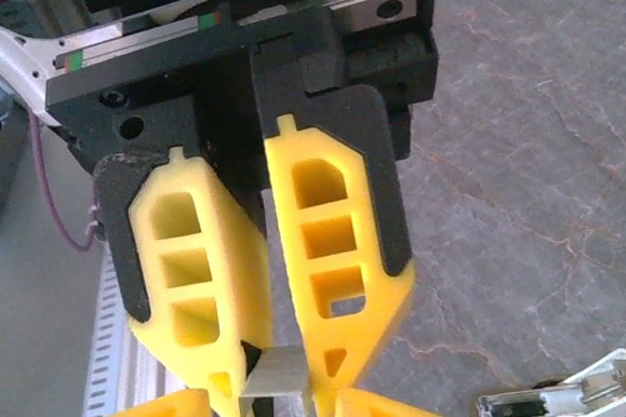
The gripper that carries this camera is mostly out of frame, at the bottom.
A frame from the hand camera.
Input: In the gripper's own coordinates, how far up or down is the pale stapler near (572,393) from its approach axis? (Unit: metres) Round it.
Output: Go 0.12 metres down.
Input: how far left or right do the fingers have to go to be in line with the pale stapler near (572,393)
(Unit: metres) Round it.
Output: It comes to 0.16 metres to the right.
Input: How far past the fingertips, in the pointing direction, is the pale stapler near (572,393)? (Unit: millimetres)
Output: 125 millimetres in the pointing direction.
